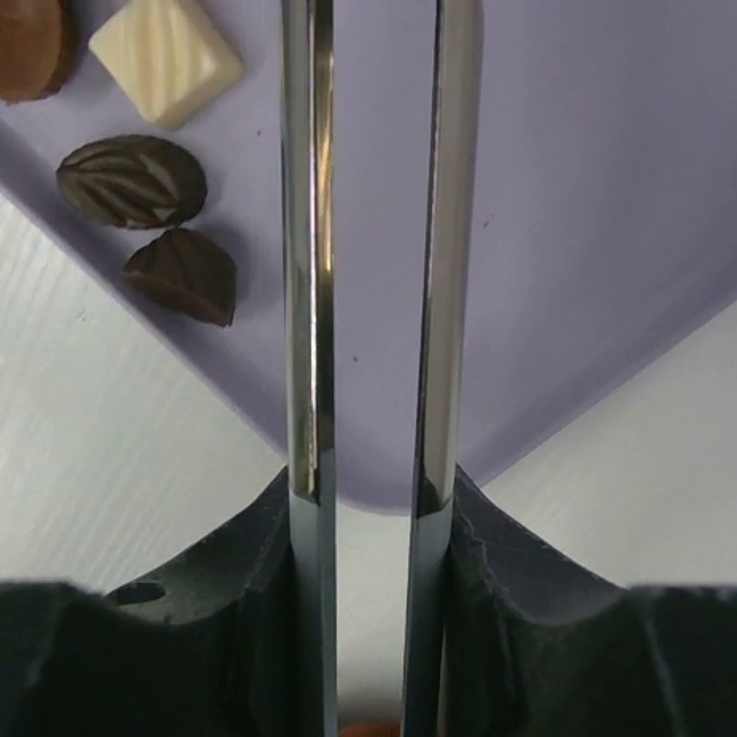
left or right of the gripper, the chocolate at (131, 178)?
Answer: left
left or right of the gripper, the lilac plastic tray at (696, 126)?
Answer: right
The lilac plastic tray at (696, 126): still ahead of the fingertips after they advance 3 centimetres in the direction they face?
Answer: yep
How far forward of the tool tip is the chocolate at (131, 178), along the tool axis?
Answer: about 6.5 centimetres
